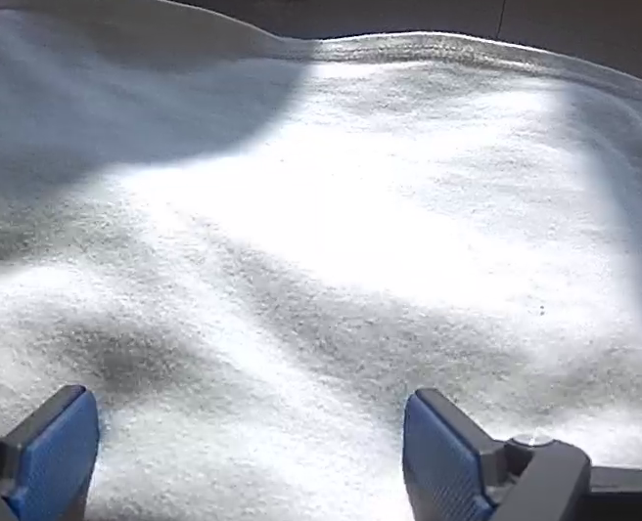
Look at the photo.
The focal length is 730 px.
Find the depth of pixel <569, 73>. 283 mm.
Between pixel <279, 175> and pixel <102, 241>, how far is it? 68 mm.
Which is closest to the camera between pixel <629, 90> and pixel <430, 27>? Pixel <629, 90>.
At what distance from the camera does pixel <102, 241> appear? 196 mm.
